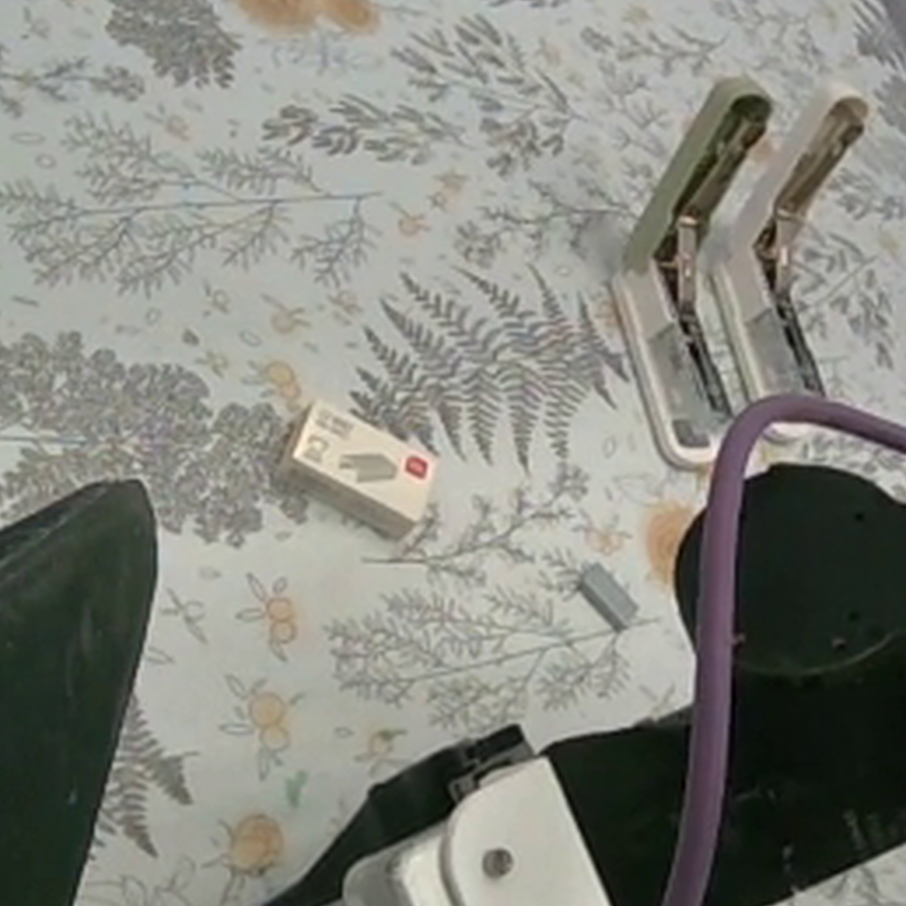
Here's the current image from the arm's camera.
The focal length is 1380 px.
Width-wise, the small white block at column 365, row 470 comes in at 1.3 inches.
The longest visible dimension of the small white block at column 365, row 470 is 2.2 inches.
